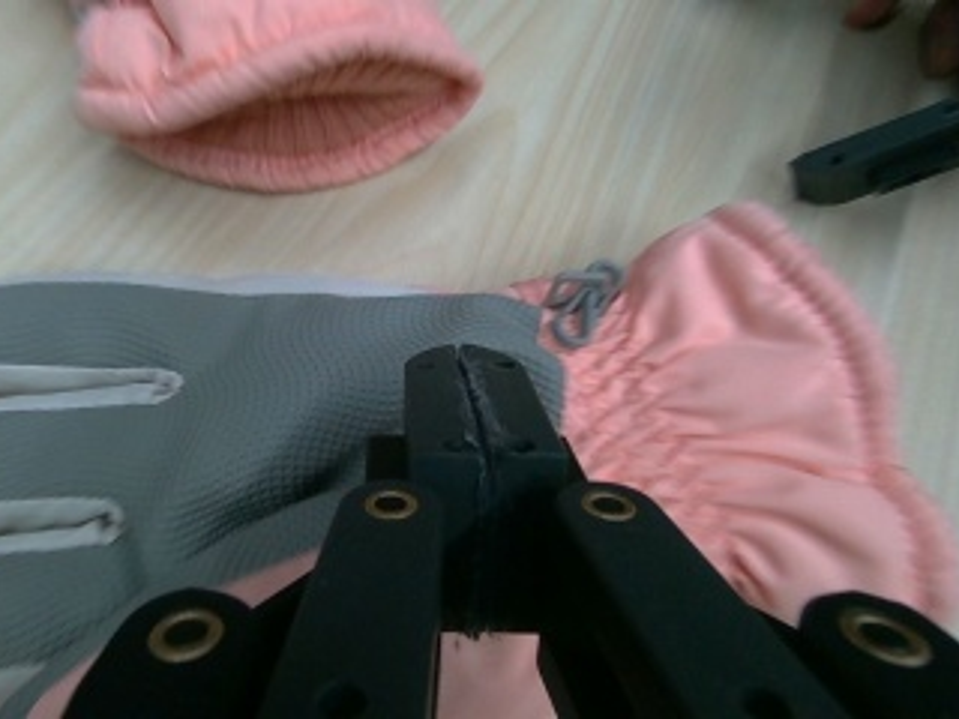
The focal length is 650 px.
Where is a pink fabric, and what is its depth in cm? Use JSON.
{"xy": [292, 118], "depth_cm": 17.2}
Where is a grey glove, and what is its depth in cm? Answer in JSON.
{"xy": [118, 486], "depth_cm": 12.5}
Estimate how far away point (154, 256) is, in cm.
16.8
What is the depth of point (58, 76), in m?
0.185
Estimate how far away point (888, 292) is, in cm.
19.7
